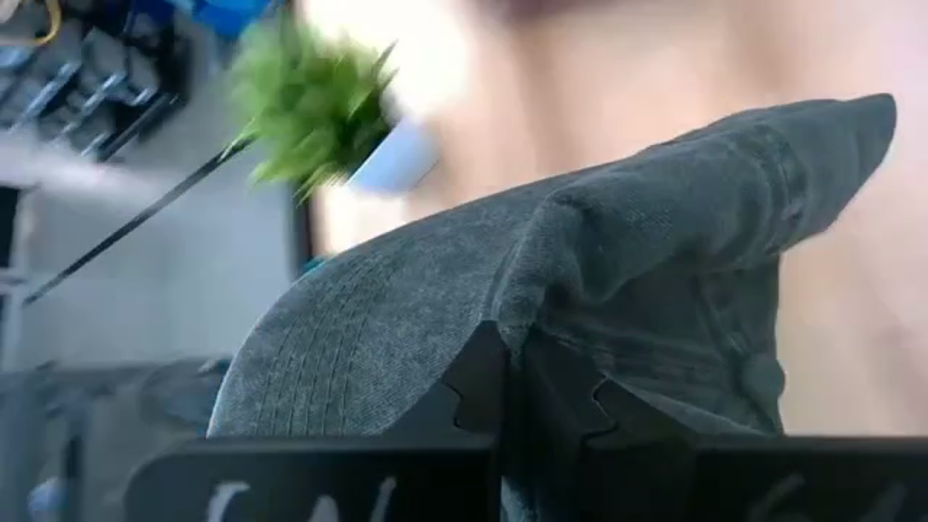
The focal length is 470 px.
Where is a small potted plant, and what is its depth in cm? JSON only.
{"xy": [311, 81], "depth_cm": 29.5}
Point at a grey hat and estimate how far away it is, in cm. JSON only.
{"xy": [616, 255], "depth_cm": 12.3}
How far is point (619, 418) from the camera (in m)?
0.063
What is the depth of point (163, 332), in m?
2.457
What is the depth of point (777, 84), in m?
0.267
